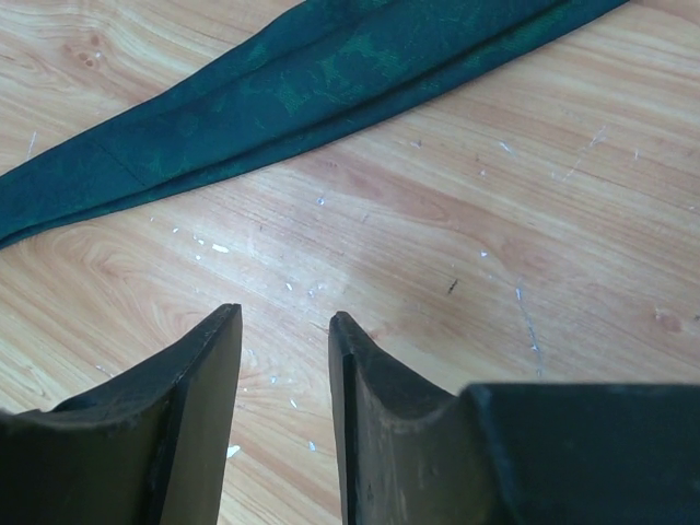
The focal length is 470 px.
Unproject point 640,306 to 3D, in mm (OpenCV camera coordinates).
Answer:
(101, 15, 175)

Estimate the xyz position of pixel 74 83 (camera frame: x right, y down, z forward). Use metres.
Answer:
(-0.143, -0.093, 0.229)

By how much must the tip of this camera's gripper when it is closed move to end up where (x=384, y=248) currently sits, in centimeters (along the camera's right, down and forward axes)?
(3.5, -2.3, 4.8)

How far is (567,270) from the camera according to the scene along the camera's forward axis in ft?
0.588

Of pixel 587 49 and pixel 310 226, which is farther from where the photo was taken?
pixel 310 226

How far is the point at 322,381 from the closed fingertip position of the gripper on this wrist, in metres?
0.072

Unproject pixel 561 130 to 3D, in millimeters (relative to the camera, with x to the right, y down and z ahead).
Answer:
(75, -47, 175)

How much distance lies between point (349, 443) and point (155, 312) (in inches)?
6.98

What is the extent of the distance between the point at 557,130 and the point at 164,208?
173 millimetres

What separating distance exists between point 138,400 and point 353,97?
14.0cm

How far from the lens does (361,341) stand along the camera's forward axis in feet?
0.367

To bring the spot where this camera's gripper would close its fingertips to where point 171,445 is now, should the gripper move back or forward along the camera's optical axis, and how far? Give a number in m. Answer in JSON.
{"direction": "back", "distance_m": 0.077}

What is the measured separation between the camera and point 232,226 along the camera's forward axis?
0.214 metres

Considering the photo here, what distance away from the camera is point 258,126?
18.9 centimetres

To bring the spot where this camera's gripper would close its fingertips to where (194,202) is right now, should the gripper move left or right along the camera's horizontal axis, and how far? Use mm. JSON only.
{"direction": "left", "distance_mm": 53}

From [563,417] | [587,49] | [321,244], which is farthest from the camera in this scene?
[321,244]

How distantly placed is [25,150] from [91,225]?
0.062m

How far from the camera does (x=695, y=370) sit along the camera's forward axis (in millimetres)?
173

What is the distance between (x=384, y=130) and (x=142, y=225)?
128 millimetres

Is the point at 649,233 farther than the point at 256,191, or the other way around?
the point at 256,191

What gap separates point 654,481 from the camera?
0.032 m

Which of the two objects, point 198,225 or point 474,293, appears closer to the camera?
point 474,293

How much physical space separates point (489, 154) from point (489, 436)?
0.536 ft

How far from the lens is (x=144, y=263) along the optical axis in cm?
22.9

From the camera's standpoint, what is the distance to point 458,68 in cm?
17.5

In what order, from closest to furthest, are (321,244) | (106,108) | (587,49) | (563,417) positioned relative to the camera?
(563,417), (587,49), (321,244), (106,108)

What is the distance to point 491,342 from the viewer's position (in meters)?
0.189
